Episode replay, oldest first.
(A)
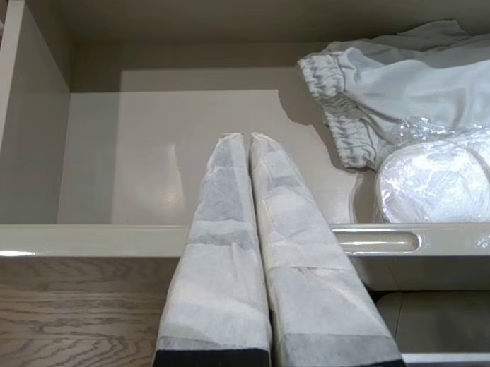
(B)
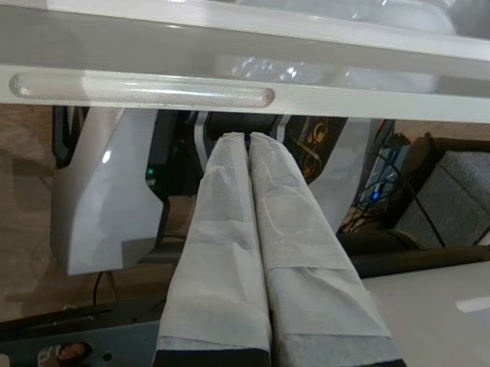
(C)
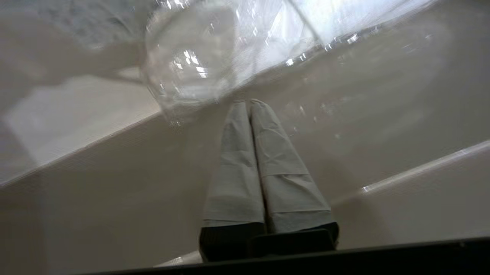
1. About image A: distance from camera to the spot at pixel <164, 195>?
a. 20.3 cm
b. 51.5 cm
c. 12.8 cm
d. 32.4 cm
b. 51.5 cm
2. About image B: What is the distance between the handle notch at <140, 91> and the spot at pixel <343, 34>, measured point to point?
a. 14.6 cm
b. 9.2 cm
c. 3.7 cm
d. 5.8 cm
a. 14.6 cm
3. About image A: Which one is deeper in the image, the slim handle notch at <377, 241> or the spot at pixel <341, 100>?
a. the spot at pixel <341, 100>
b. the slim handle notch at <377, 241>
a. the spot at pixel <341, 100>
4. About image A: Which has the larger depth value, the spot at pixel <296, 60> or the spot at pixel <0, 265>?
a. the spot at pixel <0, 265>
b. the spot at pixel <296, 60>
b. the spot at pixel <296, 60>
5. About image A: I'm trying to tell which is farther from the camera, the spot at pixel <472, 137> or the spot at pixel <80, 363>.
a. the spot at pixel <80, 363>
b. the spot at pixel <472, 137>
a. the spot at pixel <80, 363>
